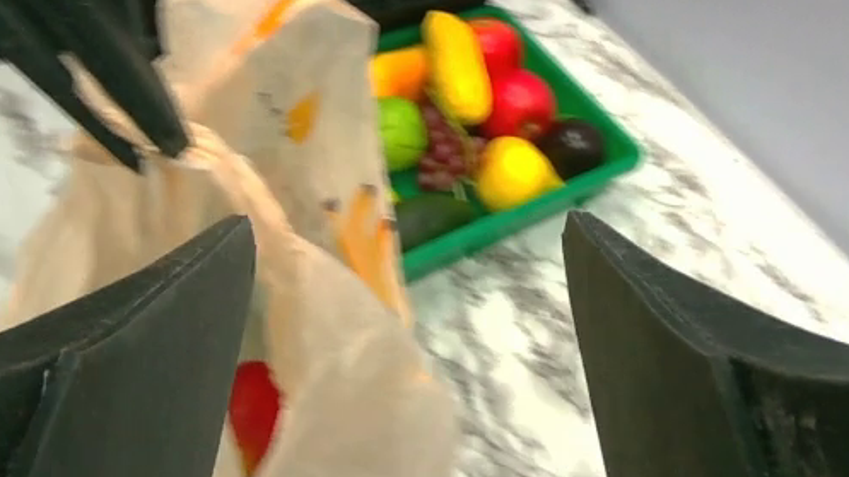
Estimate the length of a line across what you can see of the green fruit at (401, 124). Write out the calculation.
Physical size ~ 6.1 cm
Edges: (397, 99), (408, 166)
Size in the image = sqrt((408 - 397)**2 + (166 - 99)**2) = 68 px
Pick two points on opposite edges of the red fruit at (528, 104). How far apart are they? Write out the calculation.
Physical size ~ 6.2 cm
Edges: (492, 103), (555, 106)
Size in the image = sqrt((555 - 492)**2 + (106 - 103)**2) = 63 px
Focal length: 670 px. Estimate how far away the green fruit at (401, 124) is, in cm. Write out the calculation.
Distance = focal length * physical size / size in the image = 670 * 6.1 / 68 = 60.1 cm
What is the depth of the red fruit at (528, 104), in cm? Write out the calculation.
Distance = focal length * physical size / size in the image = 670 * 6.2 / 63 = 65.9 cm
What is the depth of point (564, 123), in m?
0.630
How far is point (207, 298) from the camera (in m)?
0.107
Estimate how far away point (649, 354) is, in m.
0.078
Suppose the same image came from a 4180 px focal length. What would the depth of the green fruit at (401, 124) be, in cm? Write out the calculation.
Distance = focal length * physical size / size in the image = 4180 * 6.1 / 68 = 375.0 cm
